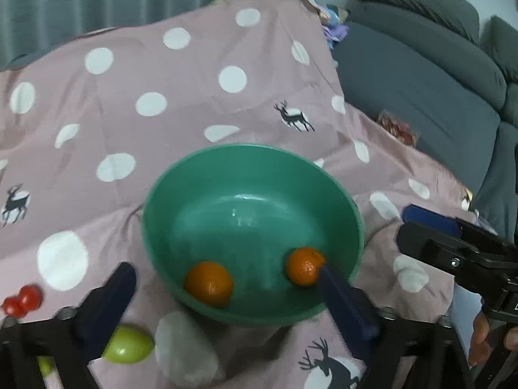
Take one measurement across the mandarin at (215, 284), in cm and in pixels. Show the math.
True size ≈ 4.3 cm
Edges: (187, 272), (232, 292)
Size in the image = √((232 - 187)² + (292 - 272)²) = 49 px
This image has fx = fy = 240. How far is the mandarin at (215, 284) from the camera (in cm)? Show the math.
Depth = focal length × true size / size in the image = 240 × 4.3 / 49 = 21.1 cm
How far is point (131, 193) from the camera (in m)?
0.312
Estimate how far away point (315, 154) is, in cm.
42.4
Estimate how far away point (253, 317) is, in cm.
20.2
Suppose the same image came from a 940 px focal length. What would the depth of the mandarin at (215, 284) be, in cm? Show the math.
Depth = focal length × true size / size in the image = 940 × 4.3 / 49 = 82.5 cm
